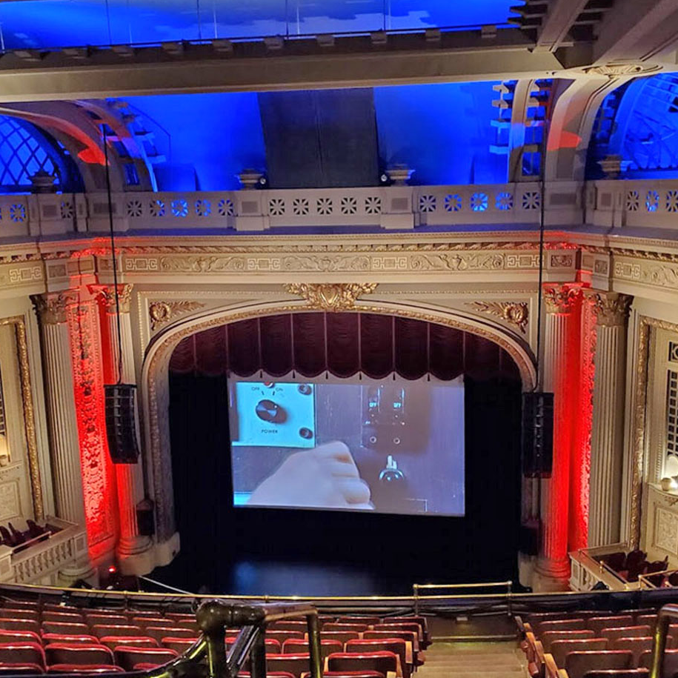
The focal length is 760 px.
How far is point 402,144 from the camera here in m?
11.3

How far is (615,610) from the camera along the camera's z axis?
309 inches

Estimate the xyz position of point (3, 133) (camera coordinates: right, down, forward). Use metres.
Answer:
(-5.01, -3.06, 11.22)

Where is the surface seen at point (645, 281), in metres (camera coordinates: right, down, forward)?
(3.73, -0.70, 9.24)

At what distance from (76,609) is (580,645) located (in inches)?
202

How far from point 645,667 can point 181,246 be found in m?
8.33

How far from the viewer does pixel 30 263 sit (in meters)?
10.7

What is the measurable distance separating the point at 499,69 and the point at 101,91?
3.65 m

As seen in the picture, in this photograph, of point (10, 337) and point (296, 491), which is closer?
point (10, 337)

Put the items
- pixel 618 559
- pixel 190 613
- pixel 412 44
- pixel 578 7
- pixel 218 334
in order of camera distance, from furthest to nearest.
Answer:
1. pixel 218 334
2. pixel 618 559
3. pixel 190 613
4. pixel 412 44
5. pixel 578 7

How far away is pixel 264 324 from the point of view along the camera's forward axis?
12205mm

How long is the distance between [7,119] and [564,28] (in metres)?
8.76

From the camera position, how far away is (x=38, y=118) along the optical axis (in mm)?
10149

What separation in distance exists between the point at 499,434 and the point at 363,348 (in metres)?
2.72

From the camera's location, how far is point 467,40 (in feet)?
19.9

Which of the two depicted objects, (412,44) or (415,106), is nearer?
(412,44)

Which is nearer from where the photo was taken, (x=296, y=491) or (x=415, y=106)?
(x=415, y=106)

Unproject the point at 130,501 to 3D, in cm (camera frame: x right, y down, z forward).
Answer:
(-339, 263, 1222)

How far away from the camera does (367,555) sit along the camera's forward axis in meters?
12.9

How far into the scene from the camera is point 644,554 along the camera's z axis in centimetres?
981

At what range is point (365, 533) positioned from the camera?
13379mm

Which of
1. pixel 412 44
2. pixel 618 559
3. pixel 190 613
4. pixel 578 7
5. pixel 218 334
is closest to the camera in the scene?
pixel 578 7

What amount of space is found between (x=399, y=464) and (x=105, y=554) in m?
5.02
